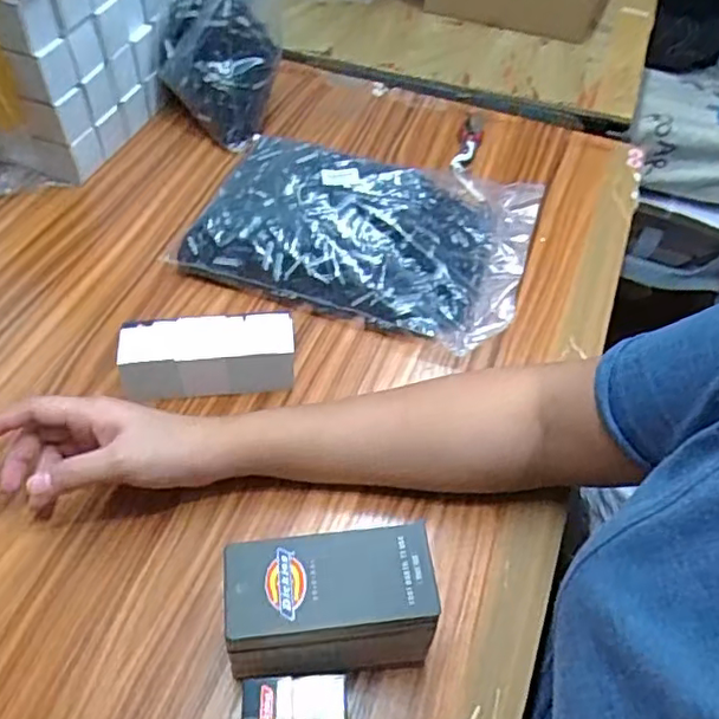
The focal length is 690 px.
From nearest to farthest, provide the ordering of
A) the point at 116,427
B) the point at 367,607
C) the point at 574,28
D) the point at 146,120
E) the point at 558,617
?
1. the point at 558,617
2. the point at 367,607
3. the point at 116,427
4. the point at 146,120
5. the point at 574,28

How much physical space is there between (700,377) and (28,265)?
1.757ft

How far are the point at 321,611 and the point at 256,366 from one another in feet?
0.632

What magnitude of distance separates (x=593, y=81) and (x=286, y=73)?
0.356 m

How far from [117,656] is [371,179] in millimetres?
401

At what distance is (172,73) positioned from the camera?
67.3 centimetres

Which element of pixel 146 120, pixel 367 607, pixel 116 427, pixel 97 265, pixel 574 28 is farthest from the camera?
pixel 574 28

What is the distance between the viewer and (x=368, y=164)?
1.944 ft

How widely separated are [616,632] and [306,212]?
40.3 cm

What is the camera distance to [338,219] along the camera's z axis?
567mm

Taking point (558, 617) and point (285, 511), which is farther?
point (285, 511)

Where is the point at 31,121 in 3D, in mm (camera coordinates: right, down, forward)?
(-298, -216, 609)

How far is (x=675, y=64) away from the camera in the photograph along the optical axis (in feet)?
3.973

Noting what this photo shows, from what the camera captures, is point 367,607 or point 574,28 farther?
point 574,28

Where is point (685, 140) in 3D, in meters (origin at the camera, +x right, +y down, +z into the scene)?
(0.488, -0.330, 1.017)

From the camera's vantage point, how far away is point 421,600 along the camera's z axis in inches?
14.09

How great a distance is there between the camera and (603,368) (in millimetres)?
387

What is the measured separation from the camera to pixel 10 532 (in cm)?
44.0

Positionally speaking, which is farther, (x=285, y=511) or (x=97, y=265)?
(x=97, y=265)

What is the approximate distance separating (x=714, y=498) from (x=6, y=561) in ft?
1.304

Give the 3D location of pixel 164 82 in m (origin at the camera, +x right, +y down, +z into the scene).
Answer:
(-0.198, -0.283, 0.683)

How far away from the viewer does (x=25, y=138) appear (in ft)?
2.065

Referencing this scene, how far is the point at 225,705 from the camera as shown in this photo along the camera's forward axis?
15.21 inches
